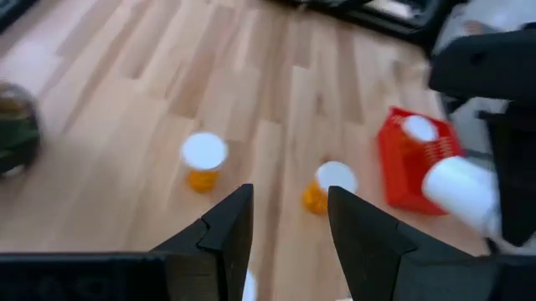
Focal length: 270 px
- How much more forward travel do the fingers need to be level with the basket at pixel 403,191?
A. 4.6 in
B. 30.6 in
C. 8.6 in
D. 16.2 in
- C
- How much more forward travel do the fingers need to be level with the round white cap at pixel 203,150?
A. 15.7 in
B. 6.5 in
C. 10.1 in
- B
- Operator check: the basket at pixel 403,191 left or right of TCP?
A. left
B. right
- B
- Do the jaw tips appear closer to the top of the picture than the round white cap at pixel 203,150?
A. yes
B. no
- B
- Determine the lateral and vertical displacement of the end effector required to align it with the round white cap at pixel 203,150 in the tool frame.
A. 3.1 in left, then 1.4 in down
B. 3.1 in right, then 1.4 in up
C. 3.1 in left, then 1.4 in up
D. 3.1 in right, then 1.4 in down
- A
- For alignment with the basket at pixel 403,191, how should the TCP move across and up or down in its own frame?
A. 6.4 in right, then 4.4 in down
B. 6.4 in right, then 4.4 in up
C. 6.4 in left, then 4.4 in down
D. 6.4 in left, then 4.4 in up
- A
